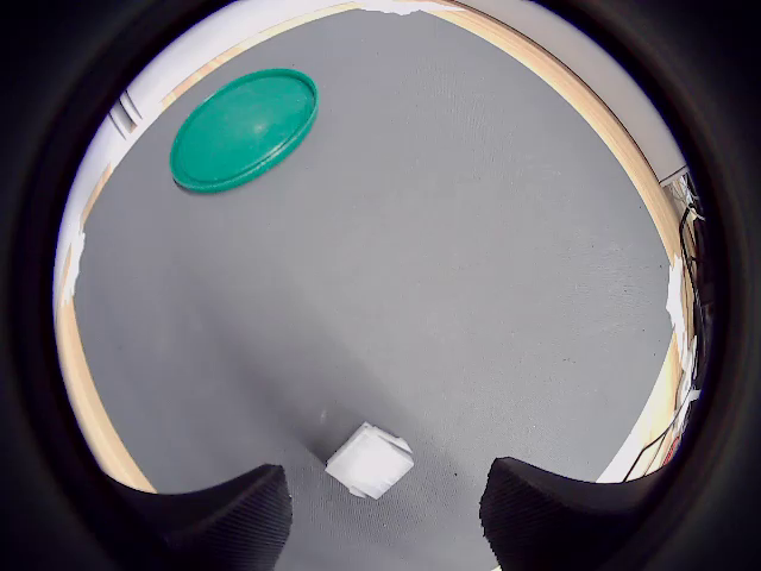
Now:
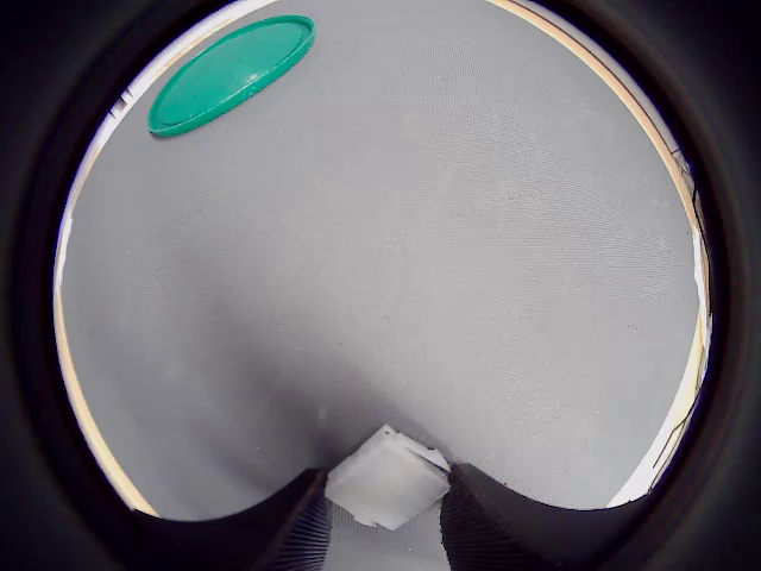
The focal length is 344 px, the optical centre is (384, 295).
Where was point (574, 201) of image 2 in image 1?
[517, 265]
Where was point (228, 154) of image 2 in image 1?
[254, 224]
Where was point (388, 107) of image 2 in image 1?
[374, 195]
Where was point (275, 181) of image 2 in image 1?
[292, 253]
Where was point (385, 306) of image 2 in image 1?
[368, 345]
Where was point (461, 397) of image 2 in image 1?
[418, 406]
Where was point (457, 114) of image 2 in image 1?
[427, 199]
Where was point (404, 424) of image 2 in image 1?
[379, 422]
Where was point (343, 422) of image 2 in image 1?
[338, 420]
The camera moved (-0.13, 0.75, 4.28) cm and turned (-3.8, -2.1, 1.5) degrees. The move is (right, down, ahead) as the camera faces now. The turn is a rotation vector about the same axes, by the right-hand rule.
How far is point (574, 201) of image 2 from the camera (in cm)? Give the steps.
Match in image 1: (517, 265)
Lens distortion: too large to triangulate
Estimated depth ≈ 8.6 cm
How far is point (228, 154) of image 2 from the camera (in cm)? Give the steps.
Match in image 1: (254, 224)
Lens distortion: too large to triangulate
Estimated depth ≈ 8.2 cm
